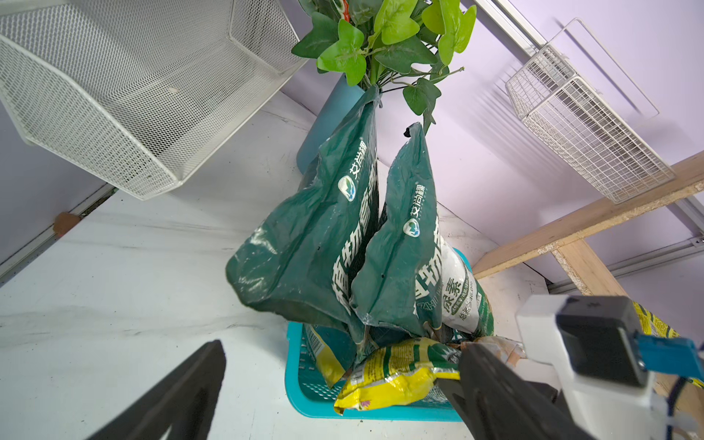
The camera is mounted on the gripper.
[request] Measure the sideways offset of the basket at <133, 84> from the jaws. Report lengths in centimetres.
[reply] left: 29.7 centimetres
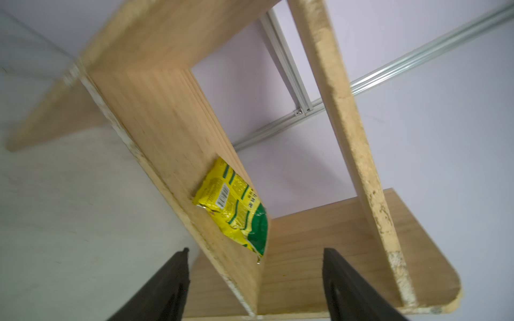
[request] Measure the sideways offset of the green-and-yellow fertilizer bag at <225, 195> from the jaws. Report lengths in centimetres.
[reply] left: 4.4 centimetres
